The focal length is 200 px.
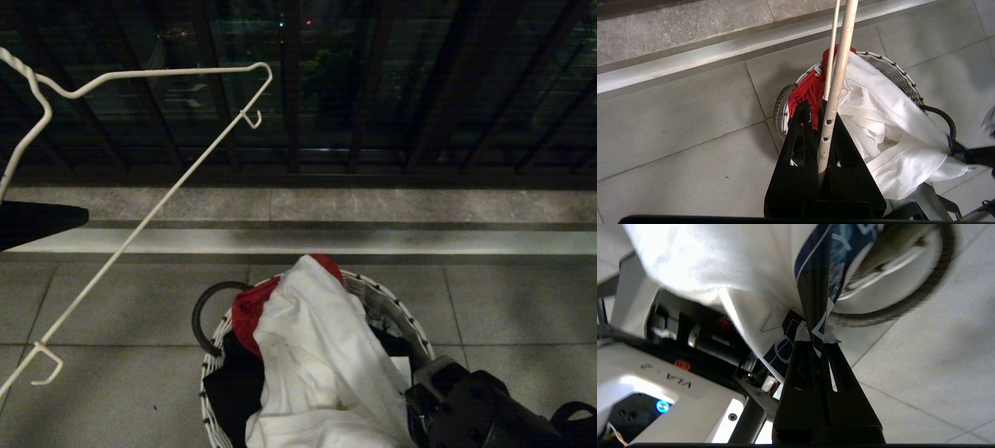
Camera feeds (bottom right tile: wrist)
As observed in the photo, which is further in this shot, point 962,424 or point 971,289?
point 962,424

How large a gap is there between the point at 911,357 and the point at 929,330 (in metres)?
0.11

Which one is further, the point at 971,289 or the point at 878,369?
the point at 878,369

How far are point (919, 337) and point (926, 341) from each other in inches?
1.12

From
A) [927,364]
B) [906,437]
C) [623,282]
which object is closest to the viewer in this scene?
[623,282]

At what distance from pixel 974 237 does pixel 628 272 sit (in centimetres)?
73.5

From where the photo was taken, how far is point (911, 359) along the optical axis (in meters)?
0.68

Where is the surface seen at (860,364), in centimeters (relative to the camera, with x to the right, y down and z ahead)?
(23.6, 10.2, 73.1)

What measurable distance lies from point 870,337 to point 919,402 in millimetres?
393

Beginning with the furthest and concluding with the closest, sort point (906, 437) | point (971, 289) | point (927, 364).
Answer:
point (906, 437), point (927, 364), point (971, 289)

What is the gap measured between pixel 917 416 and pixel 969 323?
18.71 inches

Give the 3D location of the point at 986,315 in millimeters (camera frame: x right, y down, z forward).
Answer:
(530, -58, 552)

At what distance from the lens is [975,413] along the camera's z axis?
782 millimetres

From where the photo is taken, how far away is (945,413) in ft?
2.66

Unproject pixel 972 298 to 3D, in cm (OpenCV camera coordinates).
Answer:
(47.2, -10.1, 53.1)

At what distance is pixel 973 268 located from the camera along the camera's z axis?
0.49 metres

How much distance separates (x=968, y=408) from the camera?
77.2cm

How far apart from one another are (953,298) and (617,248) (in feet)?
3.34

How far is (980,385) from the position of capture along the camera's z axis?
2.288 ft

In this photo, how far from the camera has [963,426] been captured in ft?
2.75

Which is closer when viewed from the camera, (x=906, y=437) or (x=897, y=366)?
(x=897, y=366)

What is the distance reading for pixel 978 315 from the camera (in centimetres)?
55.7

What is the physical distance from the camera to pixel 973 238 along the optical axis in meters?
0.45
